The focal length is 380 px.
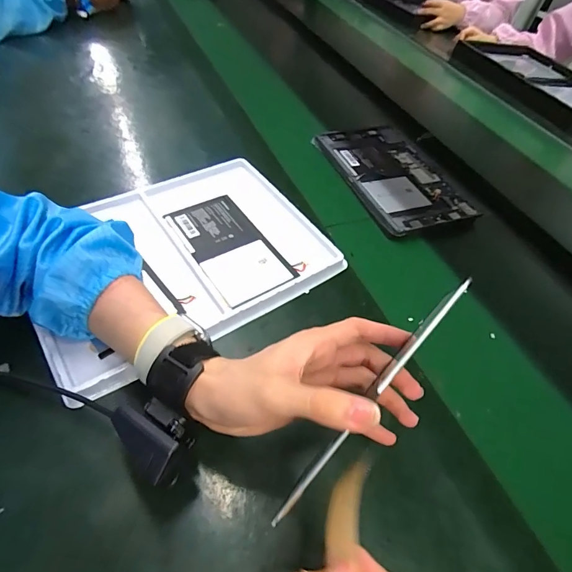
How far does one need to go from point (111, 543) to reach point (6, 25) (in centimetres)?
98.1

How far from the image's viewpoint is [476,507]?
1.016 feet

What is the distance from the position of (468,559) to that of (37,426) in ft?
1.177

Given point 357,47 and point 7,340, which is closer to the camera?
point 7,340

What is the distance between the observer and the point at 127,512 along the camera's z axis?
283mm

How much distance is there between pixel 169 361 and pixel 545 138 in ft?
3.197

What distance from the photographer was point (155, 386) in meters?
0.261

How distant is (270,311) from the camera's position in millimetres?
410

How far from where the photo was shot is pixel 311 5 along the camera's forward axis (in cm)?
124.9

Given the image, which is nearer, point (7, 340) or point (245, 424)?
point (245, 424)

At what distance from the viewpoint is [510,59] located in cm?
118.6

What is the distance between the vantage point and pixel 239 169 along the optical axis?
0.560m

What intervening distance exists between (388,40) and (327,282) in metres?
1.071

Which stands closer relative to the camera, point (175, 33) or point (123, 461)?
point (123, 461)

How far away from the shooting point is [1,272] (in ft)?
0.992

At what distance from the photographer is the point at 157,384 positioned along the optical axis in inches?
10.25

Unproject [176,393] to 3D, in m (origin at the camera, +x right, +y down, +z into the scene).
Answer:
(-0.074, 0.073, 0.256)

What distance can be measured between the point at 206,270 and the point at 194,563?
0.272m

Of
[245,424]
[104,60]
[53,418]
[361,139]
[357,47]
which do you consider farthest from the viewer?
[357,47]

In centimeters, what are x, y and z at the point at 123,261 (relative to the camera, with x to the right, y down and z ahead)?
(-14.6, -2.2, 33.9)

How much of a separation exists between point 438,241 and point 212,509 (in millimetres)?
427

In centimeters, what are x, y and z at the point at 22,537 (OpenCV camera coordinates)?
(-18.6, 17.8, 26.7)

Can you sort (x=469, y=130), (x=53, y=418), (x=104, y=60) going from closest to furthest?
(x=53, y=418)
(x=104, y=60)
(x=469, y=130)
